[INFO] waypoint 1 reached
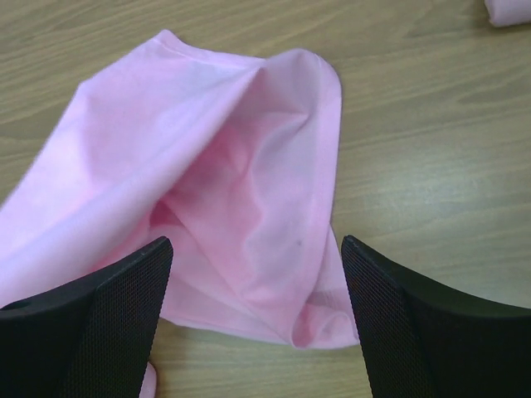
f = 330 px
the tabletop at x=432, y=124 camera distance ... 23.3 cm.
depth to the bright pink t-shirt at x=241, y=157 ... 25.9 cm.
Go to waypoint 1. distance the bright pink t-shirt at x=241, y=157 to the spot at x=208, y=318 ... 13.1 cm.
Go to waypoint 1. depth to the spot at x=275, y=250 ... 24.8 cm.
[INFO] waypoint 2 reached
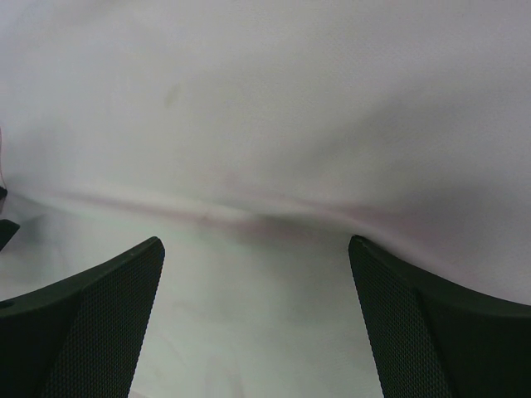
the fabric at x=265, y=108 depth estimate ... 16.0 cm.
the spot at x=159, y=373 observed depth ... 24.4 cm.
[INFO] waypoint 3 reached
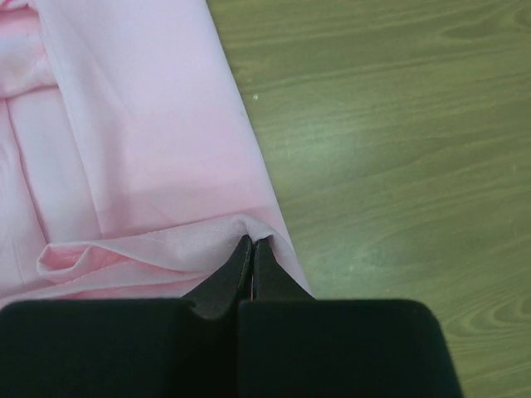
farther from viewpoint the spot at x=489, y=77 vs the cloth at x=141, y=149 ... The spot at x=489, y=77.
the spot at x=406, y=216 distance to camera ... 22.9 cm.
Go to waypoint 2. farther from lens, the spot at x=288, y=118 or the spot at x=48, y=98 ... The spot at x=48, y=98.
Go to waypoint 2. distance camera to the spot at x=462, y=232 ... 12.8 cm.
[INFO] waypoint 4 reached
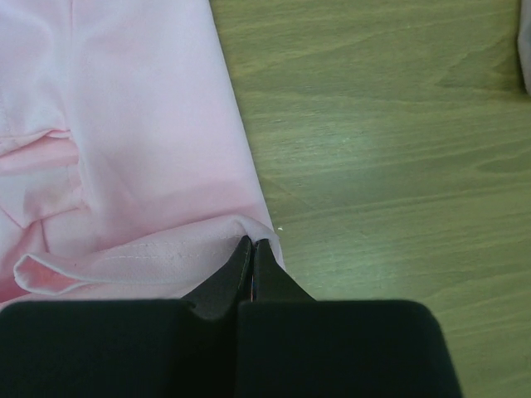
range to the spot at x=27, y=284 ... 16.1 cm.
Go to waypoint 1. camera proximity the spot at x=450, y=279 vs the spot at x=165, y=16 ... The spot at x=450, y=279.
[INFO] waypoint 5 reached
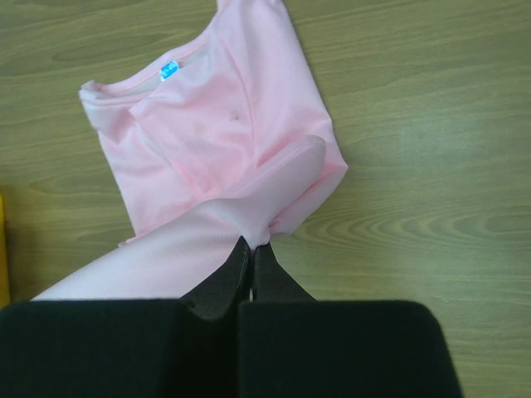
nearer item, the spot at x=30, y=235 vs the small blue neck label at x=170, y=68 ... The small blue neck label at x=170, y=68.
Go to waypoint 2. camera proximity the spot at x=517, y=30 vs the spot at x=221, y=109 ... The spot at x=517, y=30.
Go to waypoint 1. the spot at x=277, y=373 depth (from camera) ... 24.9 cm.
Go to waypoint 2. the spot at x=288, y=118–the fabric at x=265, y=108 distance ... 1.3 cm.
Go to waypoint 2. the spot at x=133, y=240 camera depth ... 23.0 cm.
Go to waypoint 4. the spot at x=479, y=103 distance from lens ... 21.5 cm.
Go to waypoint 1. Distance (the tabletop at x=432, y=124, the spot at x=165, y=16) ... 25.0 cm.
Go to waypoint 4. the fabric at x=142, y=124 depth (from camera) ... 17.8 cm.
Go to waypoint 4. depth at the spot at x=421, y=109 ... 21.0 cm.
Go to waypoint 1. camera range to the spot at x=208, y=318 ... 25.9 cm.
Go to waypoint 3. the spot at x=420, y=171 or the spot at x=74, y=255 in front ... The spot at x=74, y=255.
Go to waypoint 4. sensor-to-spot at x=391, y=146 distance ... 21.0 cm.
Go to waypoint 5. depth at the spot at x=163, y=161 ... 34.0 cm.
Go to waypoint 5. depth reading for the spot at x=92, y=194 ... 37.7 cm.
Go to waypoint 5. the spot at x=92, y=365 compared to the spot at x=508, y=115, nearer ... The spot at x=92, y=365.
